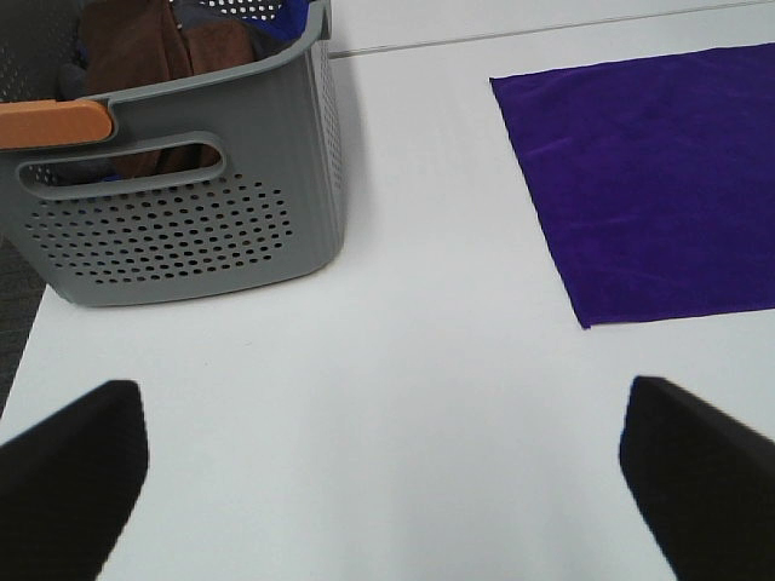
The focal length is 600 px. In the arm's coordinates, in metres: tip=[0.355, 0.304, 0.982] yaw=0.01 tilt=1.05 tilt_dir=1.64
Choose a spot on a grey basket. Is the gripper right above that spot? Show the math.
Grey basket: pixel (248, 220)
Where the gripper would land: below the picture
Error right in the picture: about -0.107 m
Error up in the picture: about 0.228 m
Picture right, in the arm's axes = (cos(yaw), sin(yaw)) = (cos(0.01), sin(0.01)) = (1.000, 0.010)
Picture up, in the arm's axes = (-sin(yaw), cos(yaw)) = (-0.010, 1.000)
Move = error right * picture right + error up * picture up = -0.107 * (1.000, 0.010) + 0.228 * (-0.010, 1.000) = (-0.109, 0.227) m
New position = tip + move = (0.355, 0.304) + (-0.109, 0.227) = (0.246, 0.531) m
Distance to move = sqrt((-0.109)^2 + 0.227^2) = 0.252 m
Lined up (within 0.02 m)? 0.252 >= 0.02, so no
